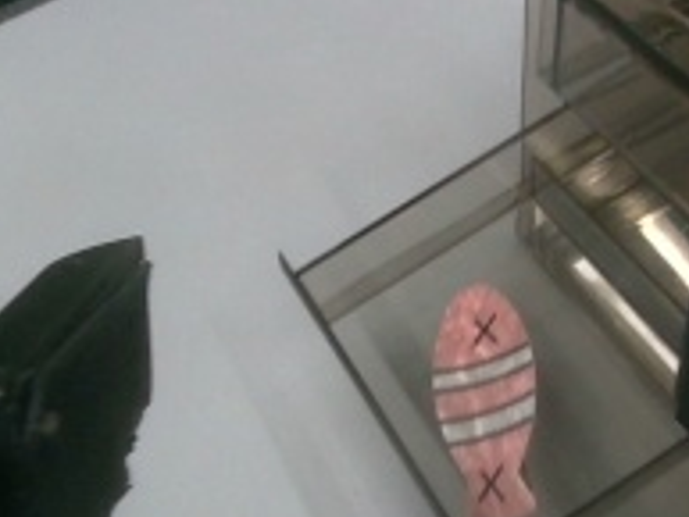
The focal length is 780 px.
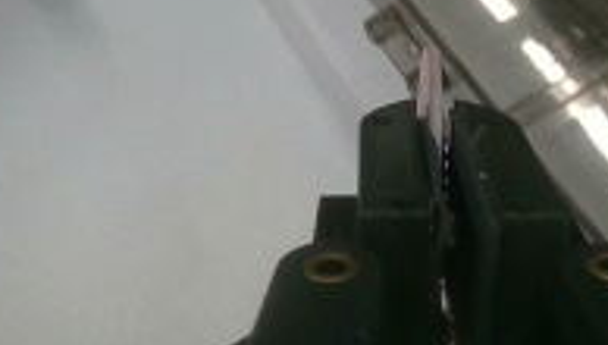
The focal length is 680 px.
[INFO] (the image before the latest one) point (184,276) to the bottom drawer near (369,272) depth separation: 6.8 centimetres.
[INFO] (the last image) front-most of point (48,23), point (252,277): Point (252,277).
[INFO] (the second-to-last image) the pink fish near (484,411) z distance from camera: 17.4 centimetres.
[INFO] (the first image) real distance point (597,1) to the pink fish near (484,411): 8.9 centimetres.
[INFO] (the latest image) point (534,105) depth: 24.8 centimetres.
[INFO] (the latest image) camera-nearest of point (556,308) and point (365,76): Point (556,308).
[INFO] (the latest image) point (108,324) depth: 23.4 centimetres.
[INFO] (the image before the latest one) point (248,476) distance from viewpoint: 21.7 centimetres.
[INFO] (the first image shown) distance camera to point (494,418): 17.2 centimetres.
